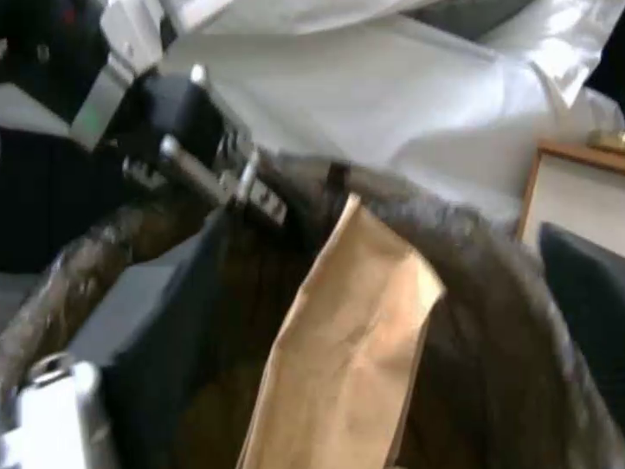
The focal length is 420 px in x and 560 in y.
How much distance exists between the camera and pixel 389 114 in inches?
22.82

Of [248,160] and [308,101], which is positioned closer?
[248,160]

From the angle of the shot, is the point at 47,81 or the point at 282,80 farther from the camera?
the point at 282,80

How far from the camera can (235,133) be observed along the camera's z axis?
0.789 ft

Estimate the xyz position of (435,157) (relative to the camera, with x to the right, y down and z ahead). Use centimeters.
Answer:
(18.2, -8.6, 60.5)

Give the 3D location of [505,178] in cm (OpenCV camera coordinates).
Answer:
(30.9, -6.7, 64.6)

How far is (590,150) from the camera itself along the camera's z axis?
1.798 ft

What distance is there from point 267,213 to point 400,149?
0.369 meters

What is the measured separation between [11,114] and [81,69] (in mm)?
336

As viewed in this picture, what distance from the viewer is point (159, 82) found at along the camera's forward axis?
22.9 centimetres

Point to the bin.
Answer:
(492, 285)

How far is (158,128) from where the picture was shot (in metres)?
0.219

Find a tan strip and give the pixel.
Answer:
(344, 381)

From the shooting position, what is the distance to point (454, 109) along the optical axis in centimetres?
60.6

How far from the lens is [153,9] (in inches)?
9.18

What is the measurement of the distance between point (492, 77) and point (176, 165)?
56.2 centimetres

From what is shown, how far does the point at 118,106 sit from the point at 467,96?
0.521m

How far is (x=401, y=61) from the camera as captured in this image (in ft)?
1.911

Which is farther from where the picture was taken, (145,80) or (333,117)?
(333,117)
